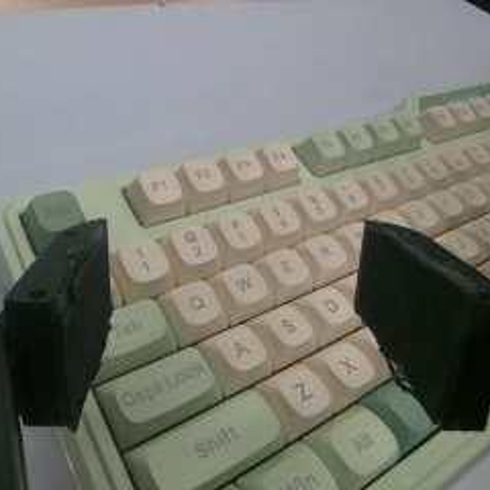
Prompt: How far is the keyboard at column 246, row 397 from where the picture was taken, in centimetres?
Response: 12.4

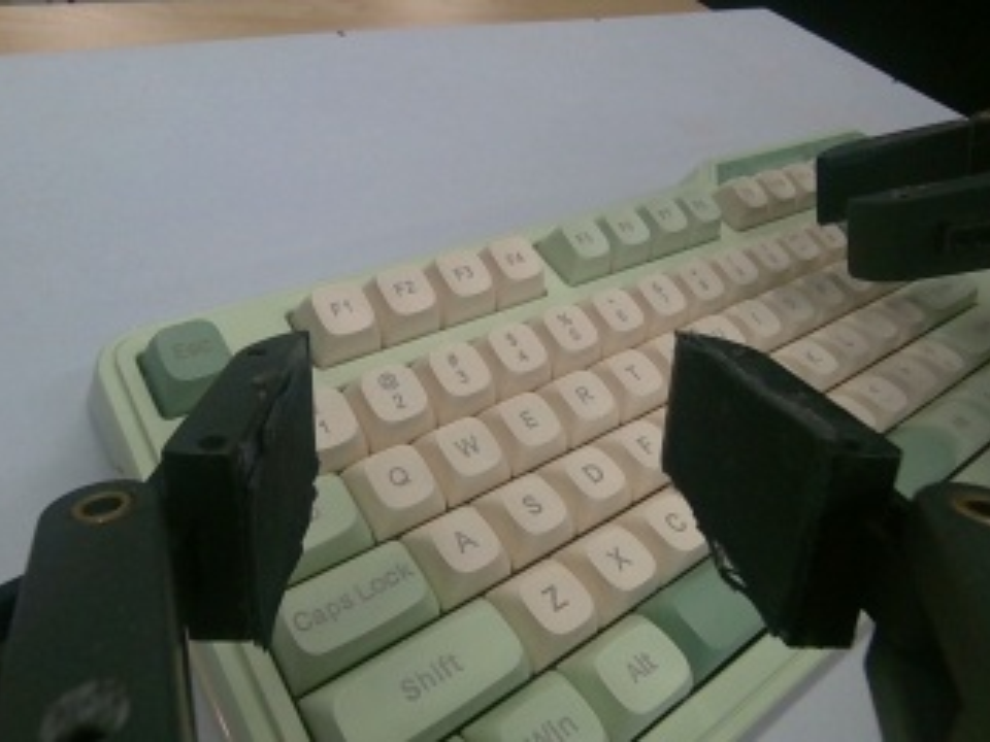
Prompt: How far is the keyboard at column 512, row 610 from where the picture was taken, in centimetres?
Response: 13.2

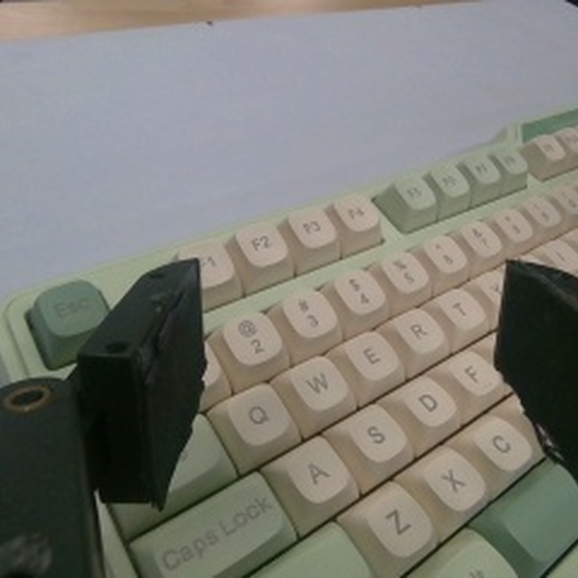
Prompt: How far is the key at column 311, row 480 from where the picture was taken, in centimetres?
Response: 12.0

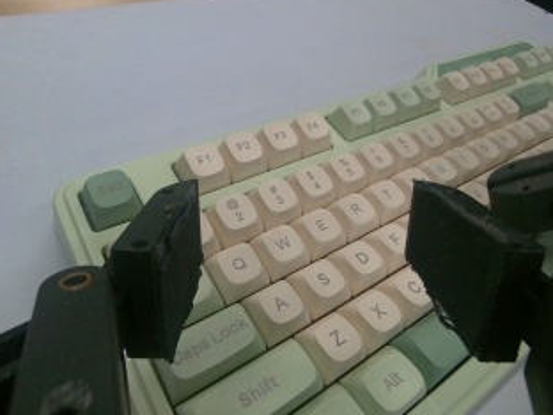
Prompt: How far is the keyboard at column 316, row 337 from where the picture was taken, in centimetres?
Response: 12.2

